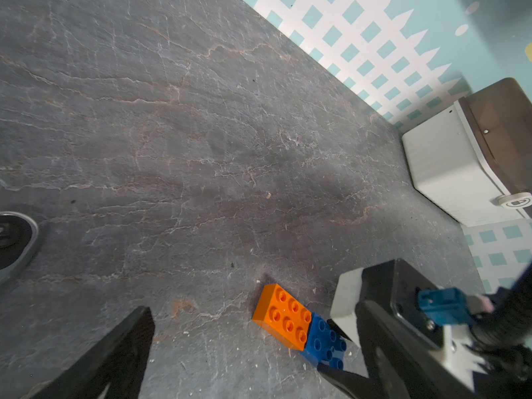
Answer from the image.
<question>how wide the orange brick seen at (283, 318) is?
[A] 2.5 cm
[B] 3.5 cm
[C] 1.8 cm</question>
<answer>B</answer>
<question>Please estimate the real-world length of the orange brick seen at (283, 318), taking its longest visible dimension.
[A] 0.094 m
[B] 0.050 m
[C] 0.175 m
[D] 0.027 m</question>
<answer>B</answer>
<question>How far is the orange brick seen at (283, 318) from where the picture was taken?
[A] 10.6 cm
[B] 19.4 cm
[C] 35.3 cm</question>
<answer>B</answer>
